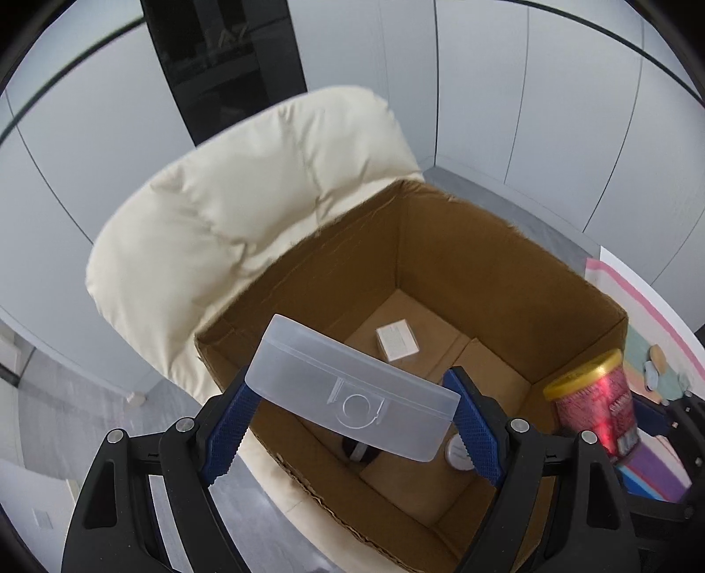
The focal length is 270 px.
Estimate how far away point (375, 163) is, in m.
0.365
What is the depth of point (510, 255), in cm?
23.9
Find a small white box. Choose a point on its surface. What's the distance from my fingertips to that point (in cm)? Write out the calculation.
Where the fingertips would meet: pixel (349, 368), depth: about 13.1 cm
Small white box: pixel (397, 342), depth: about 33.9 cm
Forward = object depth - fingertip depth = 33.9 - 13.1 = 20.8 cm
Right of the fingertips: about 6.0 cm
Down from the fingertips: about 2.2 cm
Distance = sqrt(forward^2 + right^2 + down^2) = sqrt(20.8^2 + 6.0^2 + 2.2^2) = 21.8 cm
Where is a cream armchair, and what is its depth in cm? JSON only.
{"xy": [243, 199], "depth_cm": 30.2}
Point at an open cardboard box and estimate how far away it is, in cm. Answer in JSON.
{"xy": [485, 265], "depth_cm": 27.4}
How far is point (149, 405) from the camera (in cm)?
78.8
